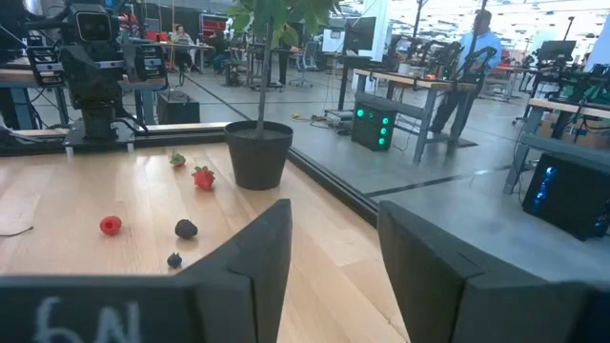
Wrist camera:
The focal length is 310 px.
Which would be the incorrect pick if the instruction was 'take the one on the right in this view', the small red strawberry seen at (204, 177) or the red fruit seen at (111, 223)?
1) the red fruit
2) the small red strawberry
1) the red fruit

Scanning this photo from top to bottom, which do you reach first, the stem seen at (270, 24) or the small red strawberry seen at (204, 177)?
1) the stem
2) the small red strawberry
1) the stem

Taking horizontal pixel position as a number rising toward the right, does the small red strawberry seen at (204, 177) score higher than the red fruit seen at (111, 223)?
1) yes
2) no
1) yes

If the gripper and the dark berry seen at (185, 227) were listed in the camera's left-to-right order, would the dark berry seen at (185, 227) come last?
1) no
2) yes
1) no

